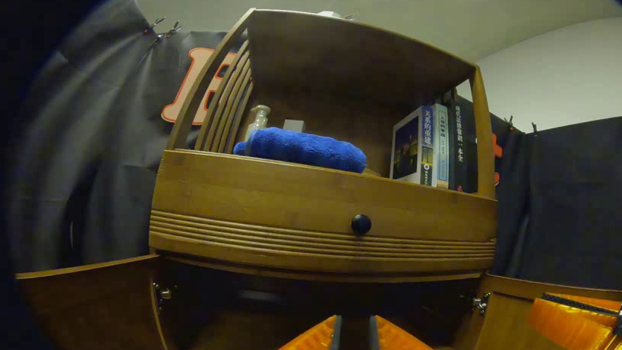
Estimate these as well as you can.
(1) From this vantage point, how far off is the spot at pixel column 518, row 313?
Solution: Approximately 201 millimeters
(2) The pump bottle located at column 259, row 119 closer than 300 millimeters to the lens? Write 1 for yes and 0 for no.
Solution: 0
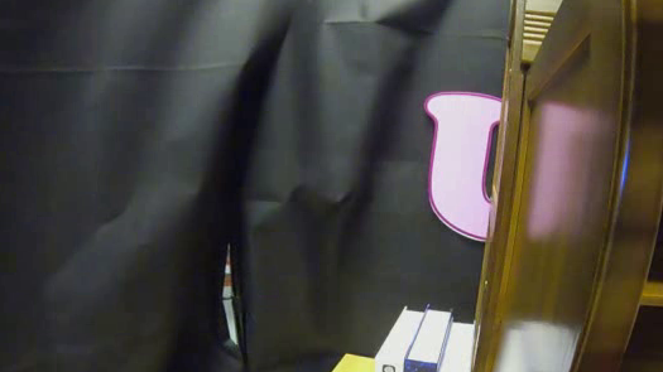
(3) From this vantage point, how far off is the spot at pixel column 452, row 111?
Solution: Approximately 656 millimeters
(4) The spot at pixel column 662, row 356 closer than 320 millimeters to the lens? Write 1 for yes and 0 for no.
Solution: 0
